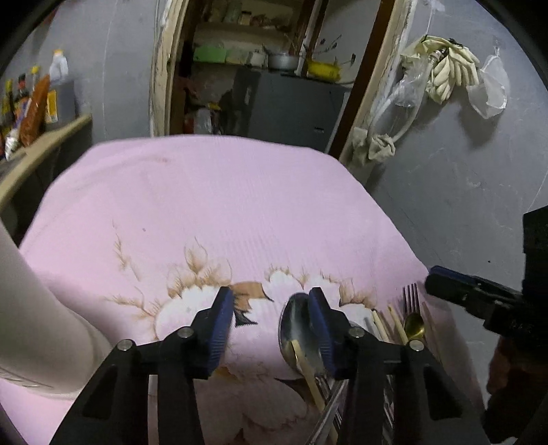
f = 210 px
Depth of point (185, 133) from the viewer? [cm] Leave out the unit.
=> 128
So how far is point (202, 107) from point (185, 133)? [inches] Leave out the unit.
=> 12
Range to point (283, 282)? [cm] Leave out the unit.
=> 16
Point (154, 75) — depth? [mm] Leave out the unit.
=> 381
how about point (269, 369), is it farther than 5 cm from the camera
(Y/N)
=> Y
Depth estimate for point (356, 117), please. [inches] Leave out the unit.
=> 27
